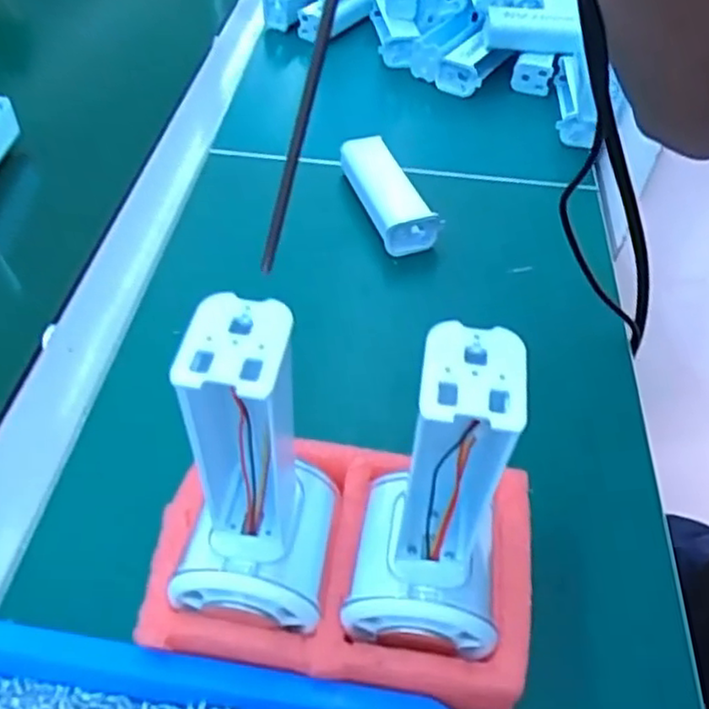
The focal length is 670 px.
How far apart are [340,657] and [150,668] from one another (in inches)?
2.84

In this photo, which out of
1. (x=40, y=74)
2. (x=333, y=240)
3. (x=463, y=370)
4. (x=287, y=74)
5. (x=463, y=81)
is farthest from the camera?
(x=40, y=74)

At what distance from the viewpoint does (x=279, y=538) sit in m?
0.241

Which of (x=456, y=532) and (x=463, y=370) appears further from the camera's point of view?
(x=456, y=532)

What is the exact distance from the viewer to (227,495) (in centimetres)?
23.9

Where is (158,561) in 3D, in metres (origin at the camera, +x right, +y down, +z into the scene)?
(-0.076, 0.081, 0.262)

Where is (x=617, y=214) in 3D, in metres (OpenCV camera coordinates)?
(0.181, -0.096, 0.464)

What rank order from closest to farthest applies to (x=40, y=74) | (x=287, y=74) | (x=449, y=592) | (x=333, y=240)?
1. (x=449, y=592)
2. (x=333, y=240)
3. (x=287, y=74)
4. (x=40, y=74)

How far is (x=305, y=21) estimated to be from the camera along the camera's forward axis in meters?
0.655

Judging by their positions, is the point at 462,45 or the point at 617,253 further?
the point at 462,45

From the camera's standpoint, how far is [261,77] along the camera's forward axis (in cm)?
66.1

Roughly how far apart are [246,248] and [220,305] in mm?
365

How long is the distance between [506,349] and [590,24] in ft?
0.422

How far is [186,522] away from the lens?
269 millimetres

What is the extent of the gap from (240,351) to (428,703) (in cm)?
15.8

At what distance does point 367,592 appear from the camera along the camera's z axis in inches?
9.37

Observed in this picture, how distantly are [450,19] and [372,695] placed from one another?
59.5cm

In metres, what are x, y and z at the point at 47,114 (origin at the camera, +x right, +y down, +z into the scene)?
(-0.851, -0.666, 1.870)

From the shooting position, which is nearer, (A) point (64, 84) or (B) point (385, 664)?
(B) point (385, 664)

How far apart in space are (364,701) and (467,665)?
0.041m

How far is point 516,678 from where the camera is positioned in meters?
0.239

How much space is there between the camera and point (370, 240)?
457 mm

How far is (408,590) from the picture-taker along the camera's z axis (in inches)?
9.10
